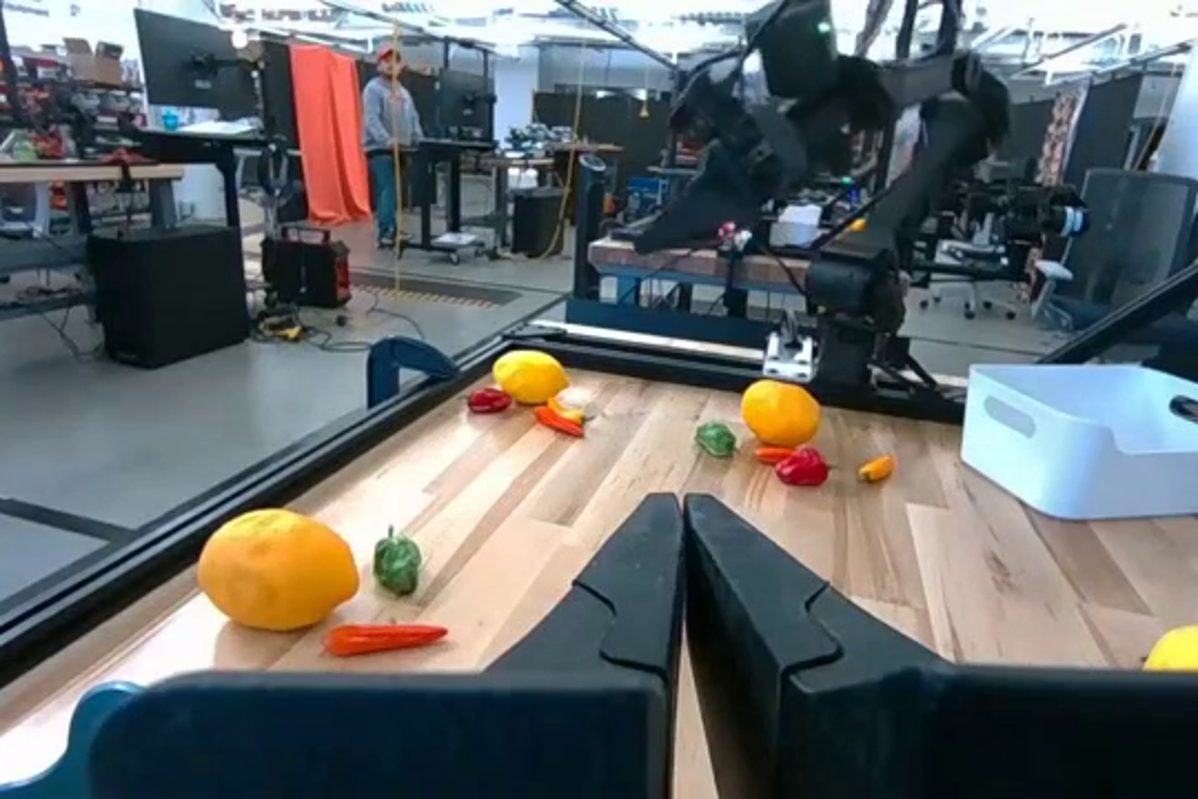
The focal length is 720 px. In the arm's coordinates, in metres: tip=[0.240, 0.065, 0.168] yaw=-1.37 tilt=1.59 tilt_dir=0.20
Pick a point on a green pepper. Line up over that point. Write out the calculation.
Green pepper: pixel (398, 551)
Spot straight below the gripper: below the image
Error right in the image ~ -0.126 m
Error up in the image ~ 0.253 m
Image right, in the arm's axes = (cos(yaw), sin(yaw)) = (cos(-1.37), sin(-1.37)) = (0.199, -0.980)
Image up, in the arm's axes = (-sin(yaw), cos(yaw)) = (0.980, 0.199)
Move = error right * image right + error up * image up = -0.126 * (0.199, -0.980) + 0.253 * (0.980, 0.199) = (0.223, 0.174) m
Goal = tip + move = (0.240, 0.065) + (0.223, 0.174) = (0.463, 0.239) m
Distance to move = sqrt(0.223**2 + 0.174**2) = 0.283 m
Lined up before the move (within 0.02 m)? 0.283 >= 0.02, so no
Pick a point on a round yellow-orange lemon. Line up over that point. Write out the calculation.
Round yellow-orange lemon: pixel (278, 575)
Spot straight below the gripper: below the image
Error right in the image ~ -0.166 m
Error up in the image ~ 0.198 m
Image right, in the arm's axes = (cos(yaw), sin(yaw)) = (cos(-1.37), sin(-1.37)) = (0.199, -0.980)
Image up, in the arm's axes = (-sin(yaw), cos(yaw)) = (0.980, 0.199)
Move = error right * image right + error up * image up = -0.166 * (0.199, -0.980) + 0.198 * (0.980, 0.199) = (0.161, 0.202) m
Goal = tip + move = (0.240, 0.065) + (0.161, 0.202) = (0.401, 0.267) m
Distance to move = sqrt(0.161**2 + 0.202**2) = 0.258 m
Lined up before the move (within 0.02 m)? 0.258 >= 0.02, so no
